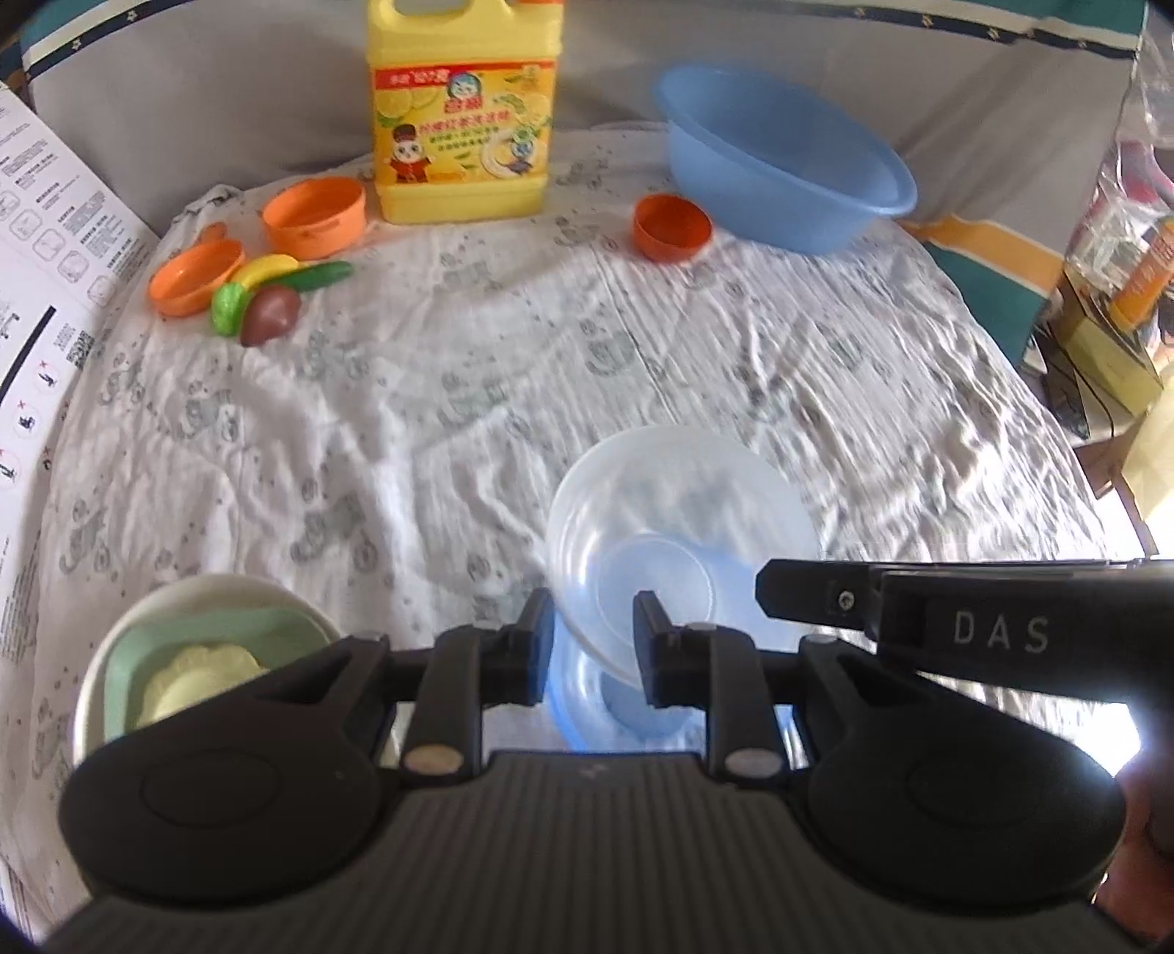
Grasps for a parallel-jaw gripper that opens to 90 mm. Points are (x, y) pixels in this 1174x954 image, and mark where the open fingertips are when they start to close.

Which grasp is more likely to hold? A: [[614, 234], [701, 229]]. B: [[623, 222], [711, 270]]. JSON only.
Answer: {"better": "B", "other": "blocked"}

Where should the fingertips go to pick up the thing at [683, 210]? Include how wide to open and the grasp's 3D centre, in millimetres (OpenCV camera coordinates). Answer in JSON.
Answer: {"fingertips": [[627, 219], [709, 271]], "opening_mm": 89, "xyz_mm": [61, -185, 416]}

